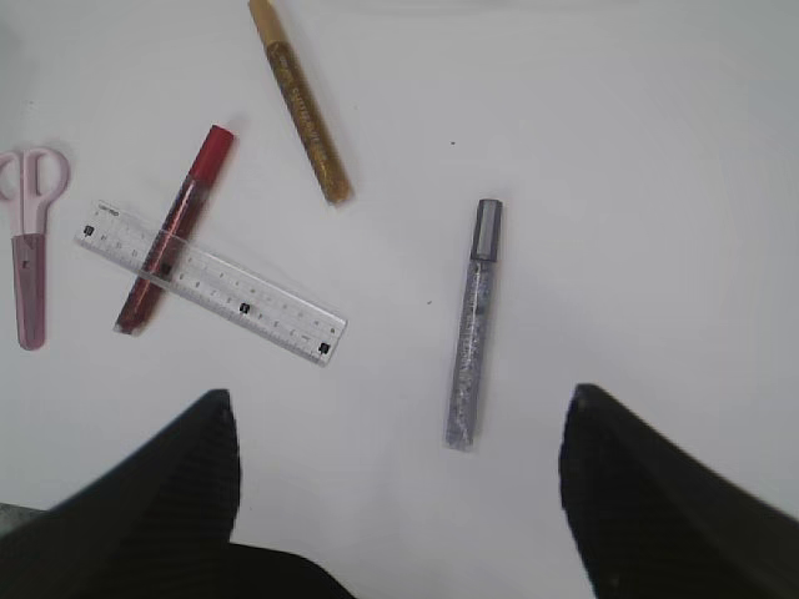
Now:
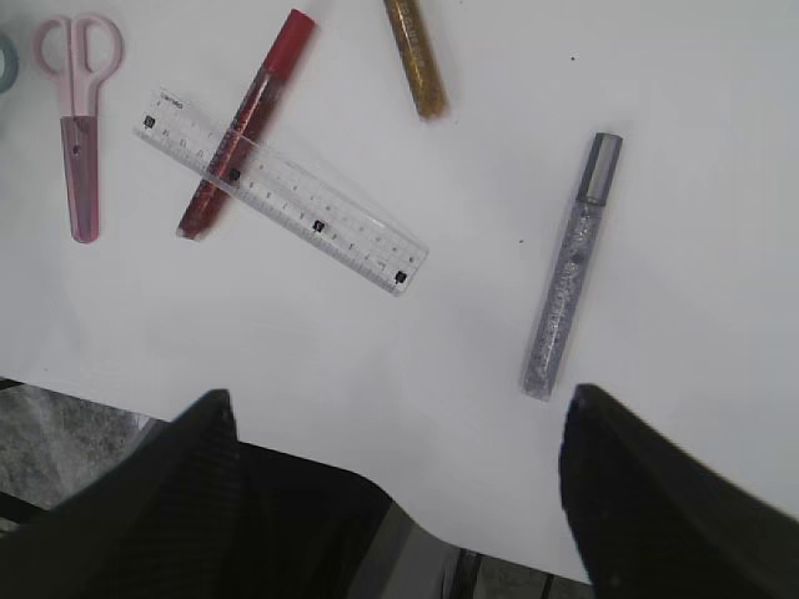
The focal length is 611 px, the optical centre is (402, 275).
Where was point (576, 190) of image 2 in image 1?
[469, 250]
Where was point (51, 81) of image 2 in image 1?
[5, 206]
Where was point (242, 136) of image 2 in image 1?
[172, 235]
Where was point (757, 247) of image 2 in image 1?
[634, 284]
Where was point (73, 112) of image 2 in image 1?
[22, 231]
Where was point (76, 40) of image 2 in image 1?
[27, 169]
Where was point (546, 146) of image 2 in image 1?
[439, 216]
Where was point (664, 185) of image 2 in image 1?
[545, 239]
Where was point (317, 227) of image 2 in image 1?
[244, 309]
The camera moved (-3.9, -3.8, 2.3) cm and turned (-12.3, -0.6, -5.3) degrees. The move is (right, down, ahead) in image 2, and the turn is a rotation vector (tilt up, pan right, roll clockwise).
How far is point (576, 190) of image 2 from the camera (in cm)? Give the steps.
Same point in image 1: (469, 250)
Lens distortion: small
Corrected for the turn = (469, 250) rotated by (12.3, 0.6, 5.3) degrees = (486, 122)
Shift in x = 486 − 576 = -90 px
Pixels from centre = 486 − 402 = 84 px
Depth = (focal length × move right − pixels from centre × move ahead) / shift = (611 × (-3.9) − 84 × 2.3) / (-90) = (-2382.9 − 193.2) / (-90) = -2576.1 / (-90) = 28.6 cm
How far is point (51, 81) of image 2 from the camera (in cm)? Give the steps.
Same point in image 1: (5, 206)
Lens distortion: small
Corrected for the turn = (5, 206) rotated by (12.3, 0.6, 5.3) degrees = (7, 30)
Shift in y = 30 − 81 = -51 px
Pixels from centre = 30 − 275 = -245 px
Depth = (focal length × move down − pixels from centre × move ahead) / shift = (611 × (-3.8) − (-245) × 2.3) / (-51) = (-2321.8 − (-563.5)) / (-51) = -1758.3 / (-51) = 34.5 cm
